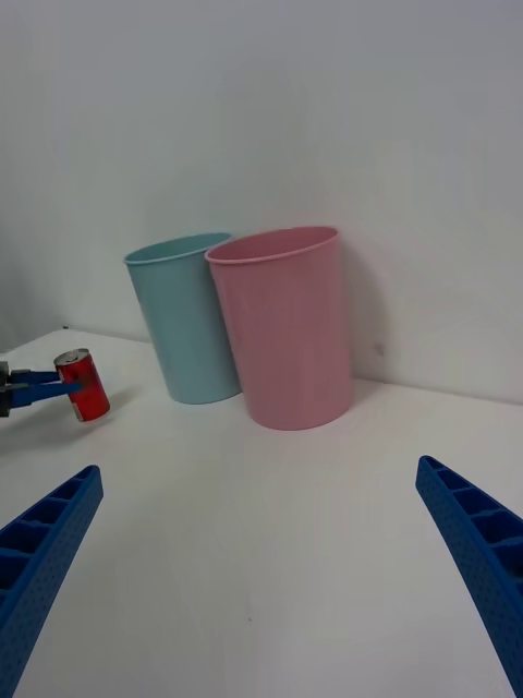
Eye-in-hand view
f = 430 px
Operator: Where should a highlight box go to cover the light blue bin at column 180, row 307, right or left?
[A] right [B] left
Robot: B
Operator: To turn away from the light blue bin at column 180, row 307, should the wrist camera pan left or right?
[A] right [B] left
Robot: A
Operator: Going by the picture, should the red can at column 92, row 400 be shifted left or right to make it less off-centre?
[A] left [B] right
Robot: B
